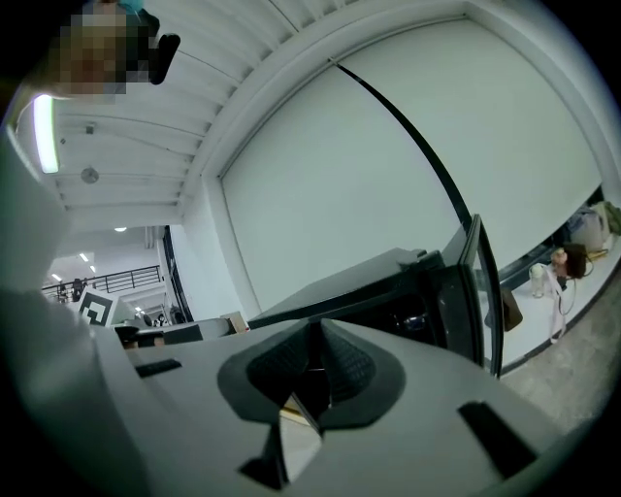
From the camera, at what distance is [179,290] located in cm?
355.1

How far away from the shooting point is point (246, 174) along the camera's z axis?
4.326 feet

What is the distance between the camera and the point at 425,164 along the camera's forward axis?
645 mm

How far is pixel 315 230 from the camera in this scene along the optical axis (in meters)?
1.023

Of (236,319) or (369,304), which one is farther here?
(236,319)

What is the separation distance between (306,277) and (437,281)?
101.1cm

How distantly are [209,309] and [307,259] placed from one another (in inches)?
73.04

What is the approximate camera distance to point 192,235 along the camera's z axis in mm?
1793

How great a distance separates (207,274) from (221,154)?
146.7cm

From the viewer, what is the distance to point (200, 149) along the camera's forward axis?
132.1cm

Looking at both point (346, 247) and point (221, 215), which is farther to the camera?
point (221, 215)

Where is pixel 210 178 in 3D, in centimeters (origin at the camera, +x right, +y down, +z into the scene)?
(-129.1, -87.4, 151.9)

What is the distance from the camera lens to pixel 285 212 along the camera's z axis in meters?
1.130

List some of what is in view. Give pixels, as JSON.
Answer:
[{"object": "open door", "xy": [476, 290]}]

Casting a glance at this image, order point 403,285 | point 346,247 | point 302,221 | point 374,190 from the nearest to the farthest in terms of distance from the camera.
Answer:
point 403,285, point 374,190, point 346,247, point 302,221

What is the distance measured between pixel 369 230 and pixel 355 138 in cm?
61.4

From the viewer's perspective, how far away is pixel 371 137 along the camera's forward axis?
2.495ft

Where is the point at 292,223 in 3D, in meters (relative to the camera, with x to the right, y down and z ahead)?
(-0.157, -0.185, 1.113)
